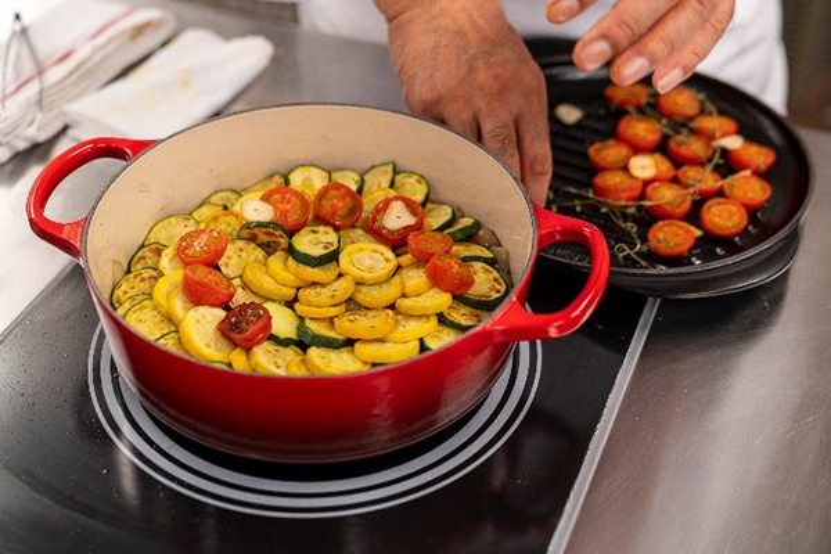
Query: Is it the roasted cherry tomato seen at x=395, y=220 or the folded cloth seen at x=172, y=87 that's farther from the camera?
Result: The folded cloth.
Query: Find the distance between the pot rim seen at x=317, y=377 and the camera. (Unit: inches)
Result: 30.9 inches.
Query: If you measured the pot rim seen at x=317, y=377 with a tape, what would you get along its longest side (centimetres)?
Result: 25.0 centimetres.
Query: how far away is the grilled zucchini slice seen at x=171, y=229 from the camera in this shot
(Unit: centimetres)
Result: 97.5 centimetres.
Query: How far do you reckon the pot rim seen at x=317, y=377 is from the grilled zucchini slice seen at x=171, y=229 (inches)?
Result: 9.3 inches.
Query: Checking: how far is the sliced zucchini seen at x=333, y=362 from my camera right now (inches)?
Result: 33.9 inches.
